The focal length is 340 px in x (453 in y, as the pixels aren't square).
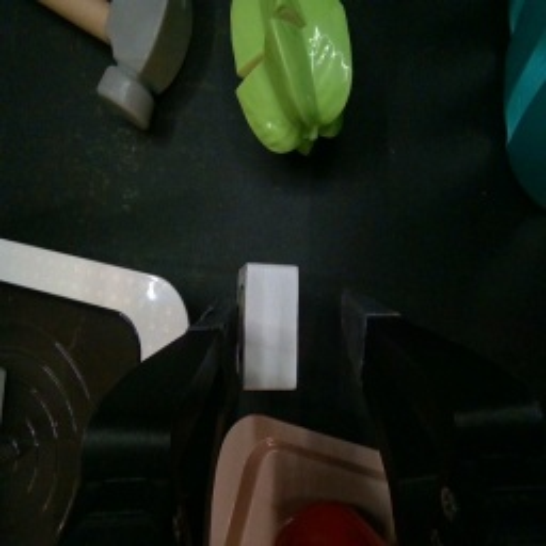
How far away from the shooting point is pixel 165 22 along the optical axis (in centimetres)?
14.9

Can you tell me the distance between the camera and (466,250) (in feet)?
0.49

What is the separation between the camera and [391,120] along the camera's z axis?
0.16 meters

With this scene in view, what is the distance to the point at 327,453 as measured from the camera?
5.78 inches

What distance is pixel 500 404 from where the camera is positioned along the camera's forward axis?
73 mm

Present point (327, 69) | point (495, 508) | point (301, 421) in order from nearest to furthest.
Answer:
1. point (495, 508)
2. point (327, 69)
3. point (301, 421)

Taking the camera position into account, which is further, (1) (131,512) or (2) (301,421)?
(2) (301,421)

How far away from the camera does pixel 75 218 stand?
0.594 feet

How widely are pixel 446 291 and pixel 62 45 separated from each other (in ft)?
0.75

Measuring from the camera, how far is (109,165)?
0.18m

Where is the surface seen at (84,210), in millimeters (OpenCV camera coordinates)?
(-103, -25, 181)

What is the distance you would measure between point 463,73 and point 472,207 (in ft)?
0.16

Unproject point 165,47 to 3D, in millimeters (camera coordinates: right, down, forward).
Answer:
(-51, -78, 154)

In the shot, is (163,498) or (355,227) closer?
(163,498)

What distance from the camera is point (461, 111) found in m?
0.15

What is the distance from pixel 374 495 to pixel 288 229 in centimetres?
9.8

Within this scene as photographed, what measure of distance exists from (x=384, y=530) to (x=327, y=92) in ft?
0.46

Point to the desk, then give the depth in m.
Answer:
[406, 203], 0.155 m
